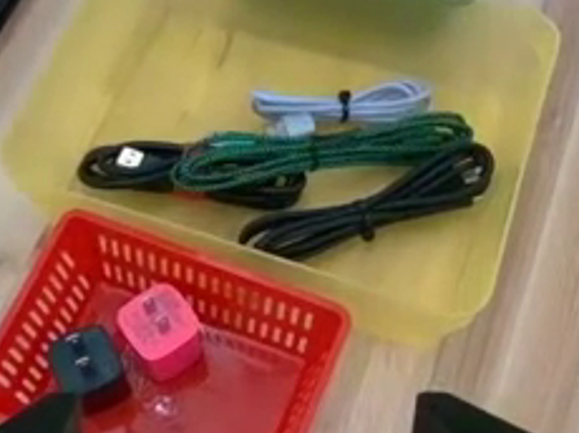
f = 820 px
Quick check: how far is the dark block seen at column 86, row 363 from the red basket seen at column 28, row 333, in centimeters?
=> 3.7cm
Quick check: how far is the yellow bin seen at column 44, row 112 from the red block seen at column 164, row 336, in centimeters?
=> 15.0cm
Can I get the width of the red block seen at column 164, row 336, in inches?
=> 1.4in
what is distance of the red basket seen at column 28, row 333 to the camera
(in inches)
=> 16.1in
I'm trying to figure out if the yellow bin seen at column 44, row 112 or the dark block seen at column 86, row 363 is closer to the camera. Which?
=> The dark block
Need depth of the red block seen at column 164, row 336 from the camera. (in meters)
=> 0.400m
